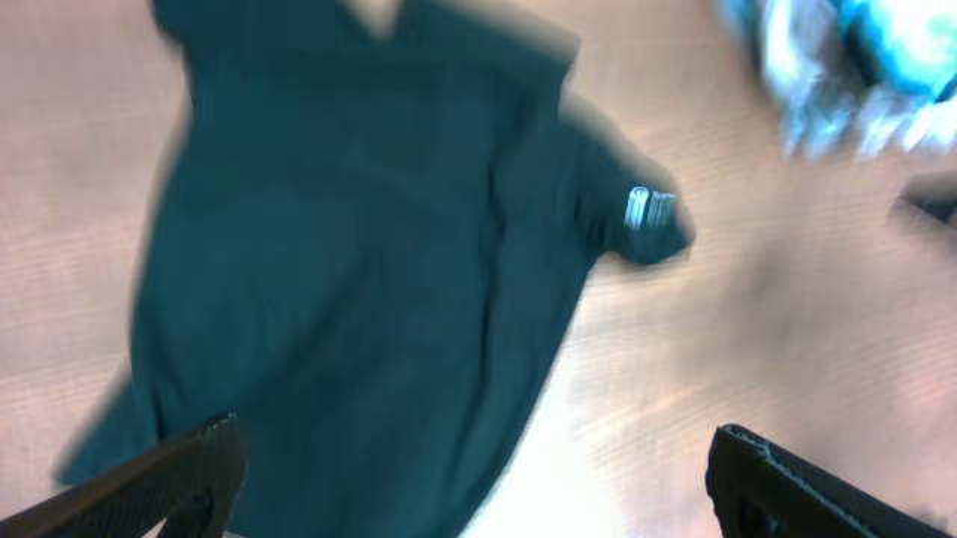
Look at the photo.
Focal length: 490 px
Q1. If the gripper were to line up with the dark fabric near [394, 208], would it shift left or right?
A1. left

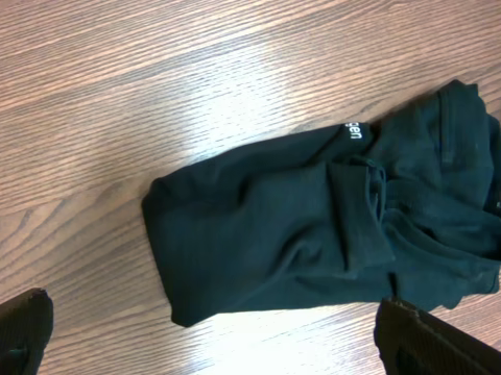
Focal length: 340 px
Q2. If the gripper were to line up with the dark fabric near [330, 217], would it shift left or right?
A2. right

